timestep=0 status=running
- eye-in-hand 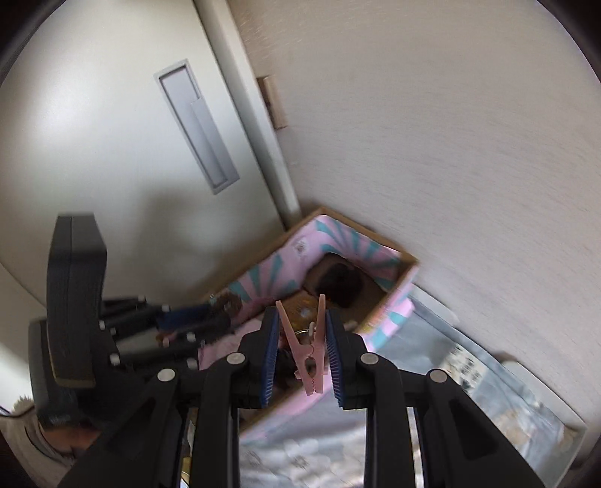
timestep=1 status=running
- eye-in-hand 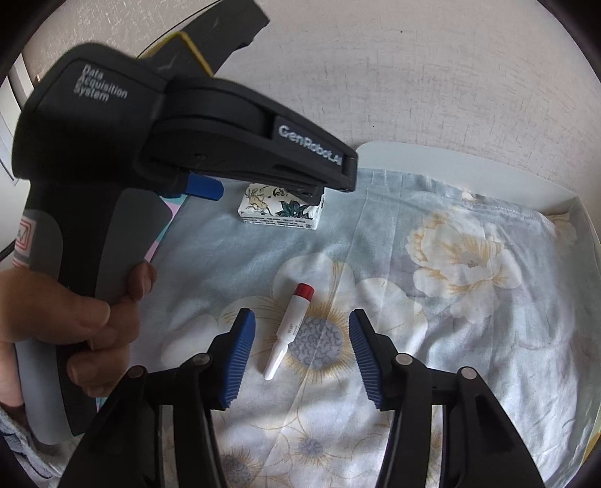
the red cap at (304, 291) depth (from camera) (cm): 13.9
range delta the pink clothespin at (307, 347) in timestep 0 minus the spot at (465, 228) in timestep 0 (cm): -7.4
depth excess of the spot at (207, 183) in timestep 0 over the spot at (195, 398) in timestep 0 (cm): 27.9
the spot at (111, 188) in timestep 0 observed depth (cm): 22.3
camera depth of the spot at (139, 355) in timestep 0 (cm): 12.1
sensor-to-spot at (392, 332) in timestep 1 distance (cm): 12.5
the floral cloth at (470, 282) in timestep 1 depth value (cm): 12.6
